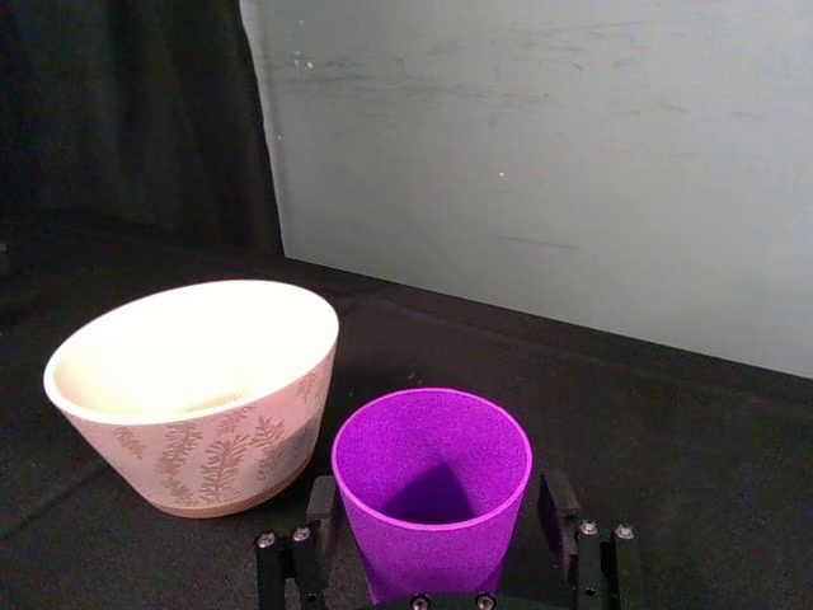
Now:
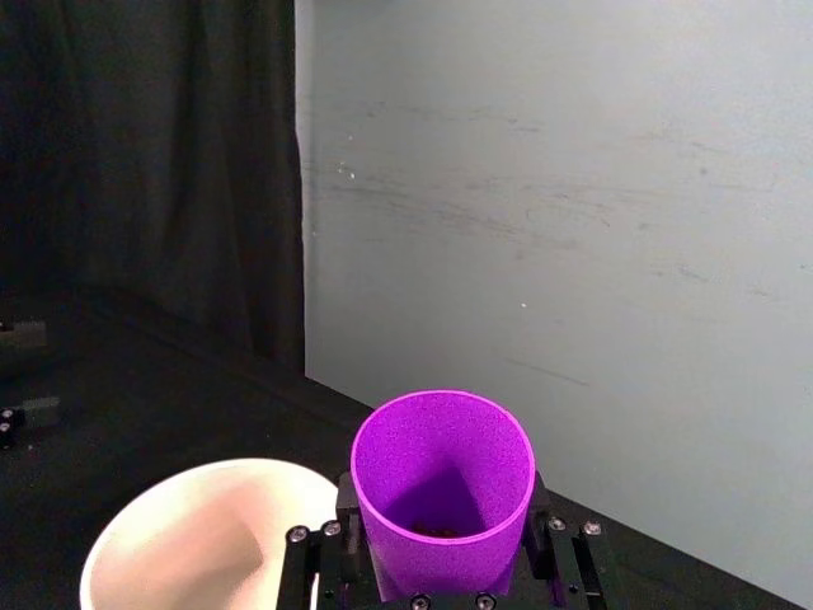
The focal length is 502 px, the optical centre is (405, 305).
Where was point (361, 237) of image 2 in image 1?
[327, 131]
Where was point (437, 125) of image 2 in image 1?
out of view
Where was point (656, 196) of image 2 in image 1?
[629, 25]
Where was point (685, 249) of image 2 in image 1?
[663, 80]
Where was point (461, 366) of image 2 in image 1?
[445, 252]
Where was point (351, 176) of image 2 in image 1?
[308, 65]
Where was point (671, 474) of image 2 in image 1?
[664, 326]
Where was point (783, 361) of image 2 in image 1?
[770, 185]
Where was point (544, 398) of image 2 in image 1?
[531, 270]
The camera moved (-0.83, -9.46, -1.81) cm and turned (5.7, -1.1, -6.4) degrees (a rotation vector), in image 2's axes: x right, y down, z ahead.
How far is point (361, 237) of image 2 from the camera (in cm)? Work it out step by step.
In image 1: (327, 131)
Lens distortion: small
Without the rotation = (327, 131) rotated by (-5.7, 1.1, 6.4) degrees = (355, 179)
Disparity in y = 179 − 237 = -58 px
Pixels from centre = 179 − 305 = -126 px
Depth = (focal length × move down − pixels from centre × move ahead) ÷ disparity = (502 × (-9.46) − (-126) × (-1.81)) ÷ (-58) = (-4748.92 − 228.06) ÷ (-58) = -4976.98 ÷ (-58) = 85.8 cm
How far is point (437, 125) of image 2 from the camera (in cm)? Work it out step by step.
In image 1: out of view, so can't triangulate
Estimated depth ≈ 72.5 cm
